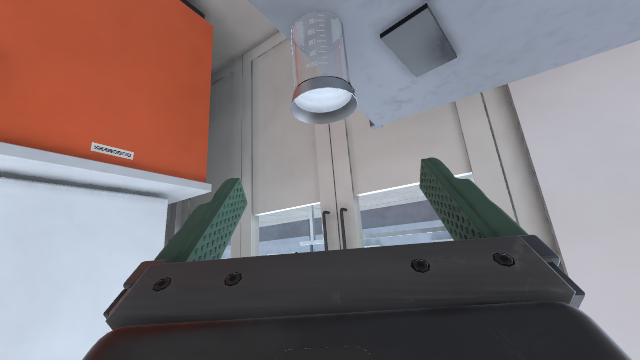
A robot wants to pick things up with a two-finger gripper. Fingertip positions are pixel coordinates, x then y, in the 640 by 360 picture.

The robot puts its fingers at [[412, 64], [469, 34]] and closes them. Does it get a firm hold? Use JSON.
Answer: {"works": false, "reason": "finger_hits_object"}

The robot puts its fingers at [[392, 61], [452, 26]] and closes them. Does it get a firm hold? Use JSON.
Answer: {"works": true}

